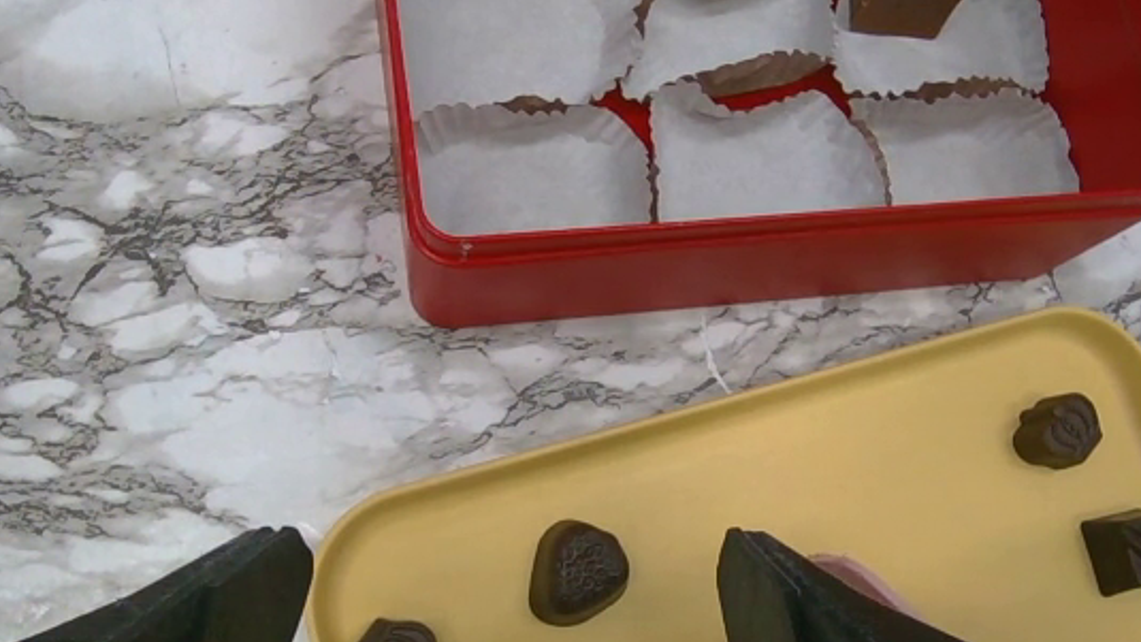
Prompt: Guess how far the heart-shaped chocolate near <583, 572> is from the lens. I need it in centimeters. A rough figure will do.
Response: Approximately 25 centimeters.

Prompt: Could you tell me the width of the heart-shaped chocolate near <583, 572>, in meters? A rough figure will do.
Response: Approximately 0.03 meters.

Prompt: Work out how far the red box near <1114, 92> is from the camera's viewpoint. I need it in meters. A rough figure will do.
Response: Approximately 0.29 meters.

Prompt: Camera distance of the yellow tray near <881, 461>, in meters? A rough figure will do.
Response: Approximately 0.29 meters.

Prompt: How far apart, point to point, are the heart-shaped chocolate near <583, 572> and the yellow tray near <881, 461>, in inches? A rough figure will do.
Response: Approximately 5 inches.

